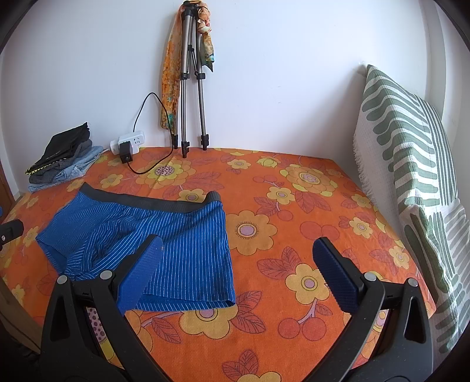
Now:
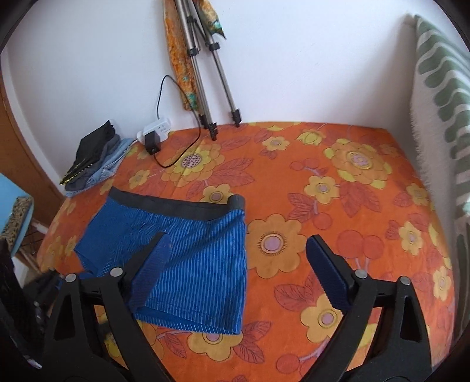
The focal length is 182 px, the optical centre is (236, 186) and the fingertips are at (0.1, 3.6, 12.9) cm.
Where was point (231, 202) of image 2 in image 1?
[209, 196]
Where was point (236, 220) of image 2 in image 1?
[216, 209]
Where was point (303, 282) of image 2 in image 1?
[280, 256]
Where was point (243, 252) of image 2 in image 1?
[225, 234]
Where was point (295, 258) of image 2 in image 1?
[269, 239]
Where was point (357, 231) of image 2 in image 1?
[314, 222]
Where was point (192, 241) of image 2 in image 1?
[174, 228]
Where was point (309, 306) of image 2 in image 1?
[290, 274]
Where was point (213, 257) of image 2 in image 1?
[197, 240]
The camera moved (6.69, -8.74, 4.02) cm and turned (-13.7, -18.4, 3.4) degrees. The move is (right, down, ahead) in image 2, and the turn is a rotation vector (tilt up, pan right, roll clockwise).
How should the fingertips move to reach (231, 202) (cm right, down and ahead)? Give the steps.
Same point in image 1: (209, 196)
Lens distortion: small
With the camera's turn undone = (209, 196) rotated by (13.7, 18.4, -3.4) degrees = (268, 152)
Parallax in y = 152 - 202 = -50 px
Pixels from centre = 152 - 186 = -34 px
Depth = (focal length * move down - pixels from centre * move ahead) / parallax = (182 * (-8.74) - (-34) * 4.02) / (-50) = (-1590.68 - (-136.68)) / (-50) = -1454 / (-50) = 29.1 cm
Right of the camera ~ -0.9 cm
Down from the camera ~ 2.7 cm
From the fingertips = (right, down, depth) - fingertips = (-0.9, 2.7, 29.1) - (0.1, 3.6, 12.9) = (-1.0, -0.9, 16.2) cm
Is that point where the fingertips would close? no
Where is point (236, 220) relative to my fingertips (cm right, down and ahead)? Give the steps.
Same point in image 1: (216, 209)
Lens distortion: small
With the camera's turn undone = (216, 209) rotated by (13.7, 18.4, -3.4) degrees = (275, 164)
Parallax in y = 164 - 220 = -56 px
Pixels from centre = 164 - 186 = -22 px
Depth = (focal length * move down - pixels from centre * move ahead) / parallax = (182 * (-8.74) - (-22) * 4.02) / (-56) = (-1590.68 - (-88.44)) / (-56) = -1502.24 / (-56) = 26.8 cm
Right of the camera = (x - centre x) * depth / focal length = (236 - 236) * 26.8 / 182 = 0.0 cm
Down from the camera = (y - centre y) * depth / focal length = (220 - 186) * 26.8 / 182 = 5.0 cm
From the fingertips = (right, down, depth) - fingertips = (0.0, 5.0, 26.8) - (0.1, 3.6, 12.9) = (-0.1, 1.4, 13.9) cm
Is that point where the fingertips would close? no
